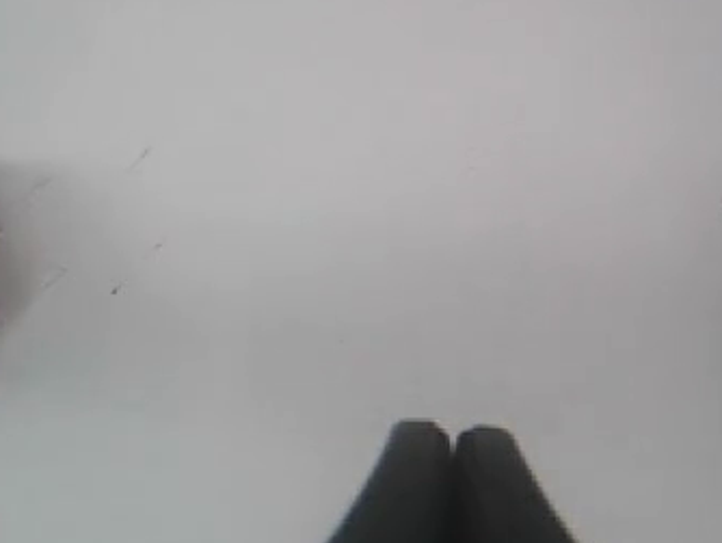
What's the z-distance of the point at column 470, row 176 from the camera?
0.438 m
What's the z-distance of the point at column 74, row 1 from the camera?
0.580 m
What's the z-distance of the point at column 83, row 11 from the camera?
0.569 m
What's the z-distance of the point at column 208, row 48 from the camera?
0.534 m
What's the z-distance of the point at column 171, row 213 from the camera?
0.431 m
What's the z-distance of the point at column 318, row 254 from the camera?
0.405 m
